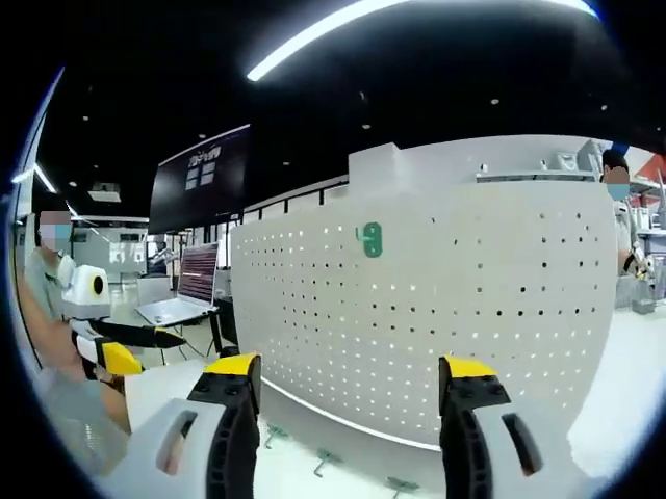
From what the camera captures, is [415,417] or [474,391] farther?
[415,417]

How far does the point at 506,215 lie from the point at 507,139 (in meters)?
2.901

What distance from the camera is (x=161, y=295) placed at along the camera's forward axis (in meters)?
2.699

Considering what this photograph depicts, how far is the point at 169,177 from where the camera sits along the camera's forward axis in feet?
2.266

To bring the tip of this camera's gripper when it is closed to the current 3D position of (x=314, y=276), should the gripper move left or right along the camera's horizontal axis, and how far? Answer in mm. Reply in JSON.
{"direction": "left", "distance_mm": 58}

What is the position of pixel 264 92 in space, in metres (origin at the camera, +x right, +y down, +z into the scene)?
(-0.920, -1.868, 1.881)

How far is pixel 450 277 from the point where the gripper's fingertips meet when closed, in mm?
144

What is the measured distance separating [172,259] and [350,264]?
4.560 meters

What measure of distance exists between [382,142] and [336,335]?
9.955 feet

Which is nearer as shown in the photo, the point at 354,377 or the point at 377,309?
the point at 377,309

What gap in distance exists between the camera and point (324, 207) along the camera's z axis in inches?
12.62

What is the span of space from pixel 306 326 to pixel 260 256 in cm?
17.0

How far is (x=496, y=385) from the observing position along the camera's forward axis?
61 millimetres

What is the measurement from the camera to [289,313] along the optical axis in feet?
1.211

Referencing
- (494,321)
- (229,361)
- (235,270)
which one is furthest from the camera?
(235,270)

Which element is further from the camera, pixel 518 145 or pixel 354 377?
pixel 518 145

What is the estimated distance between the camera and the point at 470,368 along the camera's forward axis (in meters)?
0.080

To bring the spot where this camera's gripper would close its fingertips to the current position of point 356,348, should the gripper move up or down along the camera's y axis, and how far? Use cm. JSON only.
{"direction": "down", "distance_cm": 7.8}

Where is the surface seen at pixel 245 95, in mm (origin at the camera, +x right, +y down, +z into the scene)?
(-1166, -1865, 1860)

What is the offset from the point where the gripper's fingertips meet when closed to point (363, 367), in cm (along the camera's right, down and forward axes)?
(1.5, 10.6, 15.8)

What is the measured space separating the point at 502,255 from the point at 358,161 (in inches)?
121.82

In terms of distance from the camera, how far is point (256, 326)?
0.438m

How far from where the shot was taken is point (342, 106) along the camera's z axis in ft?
7.195

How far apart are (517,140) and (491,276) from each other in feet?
9.699

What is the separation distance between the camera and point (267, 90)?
1.874 meters

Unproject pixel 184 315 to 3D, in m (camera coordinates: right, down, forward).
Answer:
(-0.536, 0.202, 0.572)

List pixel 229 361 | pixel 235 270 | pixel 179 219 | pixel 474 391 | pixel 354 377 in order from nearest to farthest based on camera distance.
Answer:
pixel 474 391 < pixel 229 361 < pixel 354 377 < pixel 235 270 < pixel 179 219
